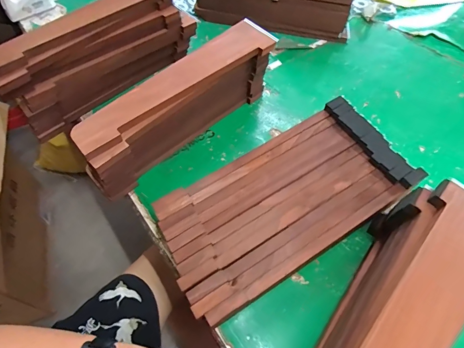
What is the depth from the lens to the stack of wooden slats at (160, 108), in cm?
52.1
